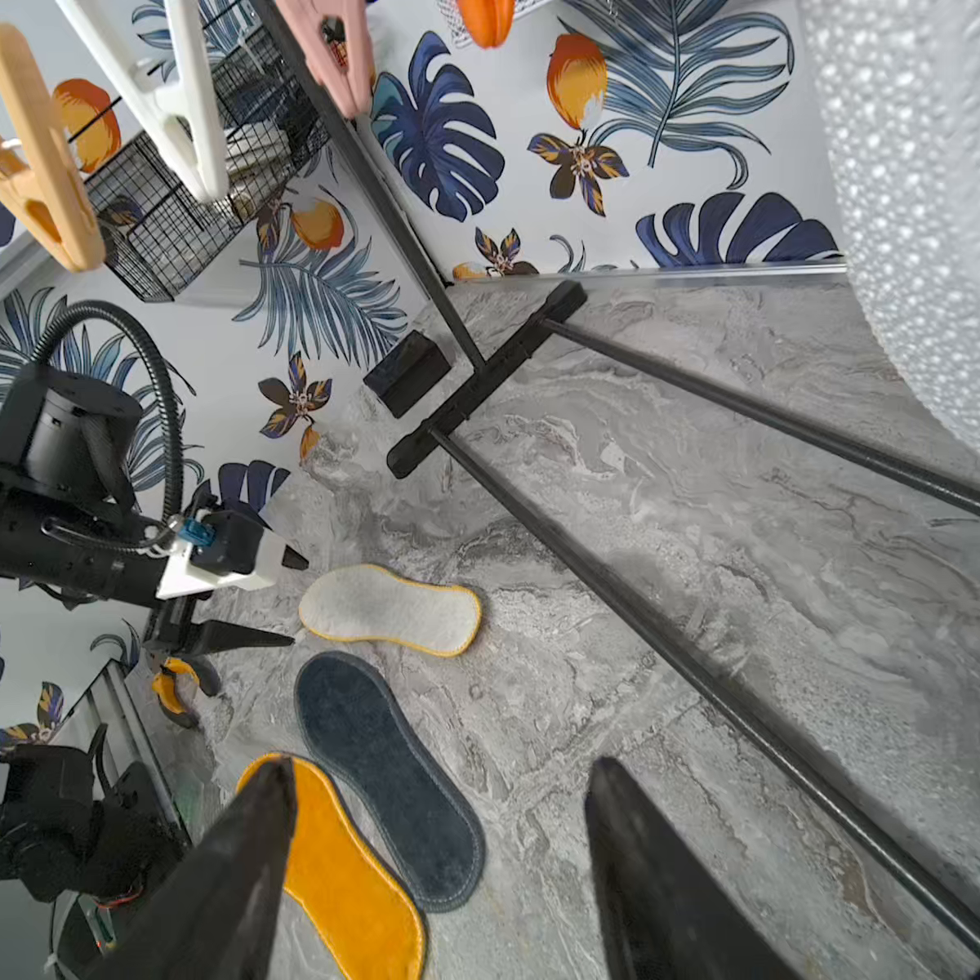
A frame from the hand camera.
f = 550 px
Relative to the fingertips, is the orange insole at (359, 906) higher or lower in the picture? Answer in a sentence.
The orange insole at (359, 906) is lower in the picture.
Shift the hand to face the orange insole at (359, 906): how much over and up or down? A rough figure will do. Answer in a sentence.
Lining the jaws up with the orange insole at (359, 906) requires a translation of 0.06 m left and 0.34 m down.
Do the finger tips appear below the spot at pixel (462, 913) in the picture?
No.
